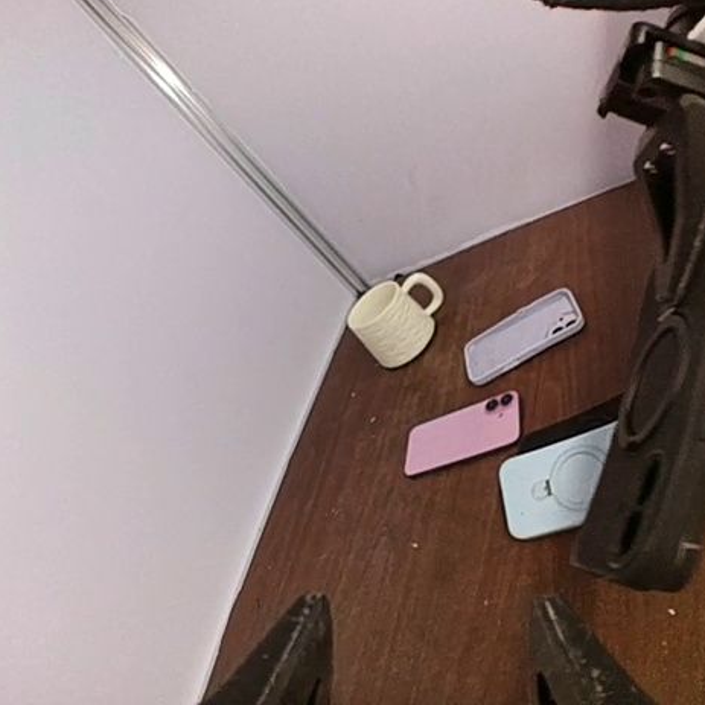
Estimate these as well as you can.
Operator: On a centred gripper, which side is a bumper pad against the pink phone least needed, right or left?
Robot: left
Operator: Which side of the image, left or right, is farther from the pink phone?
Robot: left
